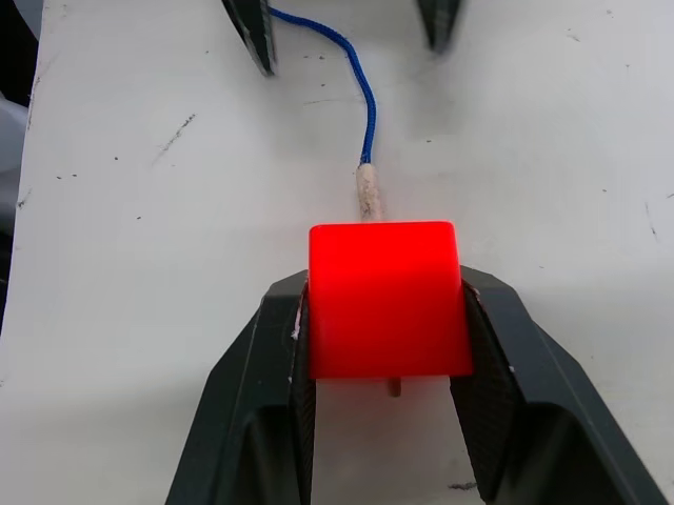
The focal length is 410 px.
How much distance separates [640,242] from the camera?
0.105 meters

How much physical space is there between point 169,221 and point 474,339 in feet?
0.265

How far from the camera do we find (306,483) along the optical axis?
2.71 inches

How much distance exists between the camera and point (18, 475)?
8.8 centimetres

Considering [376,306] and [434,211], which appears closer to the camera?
[376,306]

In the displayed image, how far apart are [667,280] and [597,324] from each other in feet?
0.075

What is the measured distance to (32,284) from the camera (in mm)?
103

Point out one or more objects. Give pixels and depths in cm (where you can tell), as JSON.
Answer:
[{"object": "dark-blue lace", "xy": [370, 112]}, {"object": "red cube block", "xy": [384, 299], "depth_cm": 7.7}]

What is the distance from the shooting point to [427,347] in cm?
7.4

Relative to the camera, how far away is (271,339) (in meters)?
0.067

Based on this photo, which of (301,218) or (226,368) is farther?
(301,218)

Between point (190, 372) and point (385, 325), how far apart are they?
0.162ft

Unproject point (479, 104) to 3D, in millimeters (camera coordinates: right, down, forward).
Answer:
(41, -42, 118)

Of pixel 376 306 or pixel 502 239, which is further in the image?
pixel 502 239

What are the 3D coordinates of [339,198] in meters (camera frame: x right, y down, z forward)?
(0.001, -0.014, 0.109)

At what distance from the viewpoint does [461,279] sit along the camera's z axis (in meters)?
0.082

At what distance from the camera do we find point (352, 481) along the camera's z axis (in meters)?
0.074

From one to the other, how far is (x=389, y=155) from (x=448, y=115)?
0.022 meters
